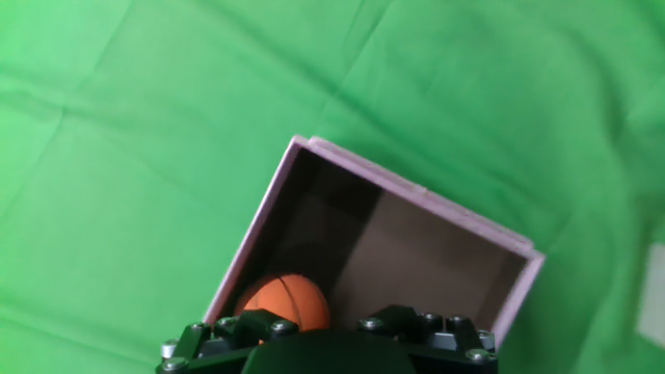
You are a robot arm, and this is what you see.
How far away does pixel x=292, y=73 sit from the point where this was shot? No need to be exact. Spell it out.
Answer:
Thirty-four centimetres.
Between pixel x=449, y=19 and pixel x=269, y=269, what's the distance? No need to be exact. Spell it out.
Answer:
Twenty-two centimetres.
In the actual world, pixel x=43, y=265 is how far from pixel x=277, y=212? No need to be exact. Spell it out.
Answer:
Twenty centimetres.
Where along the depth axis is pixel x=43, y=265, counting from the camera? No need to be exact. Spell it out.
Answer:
Thirty-six centimetres.
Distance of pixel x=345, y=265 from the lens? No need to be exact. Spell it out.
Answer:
Thirty-two centimetres.
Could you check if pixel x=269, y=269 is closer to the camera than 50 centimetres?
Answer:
Yes.
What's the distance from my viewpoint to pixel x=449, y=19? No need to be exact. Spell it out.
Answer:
Thirty-three centimetres.
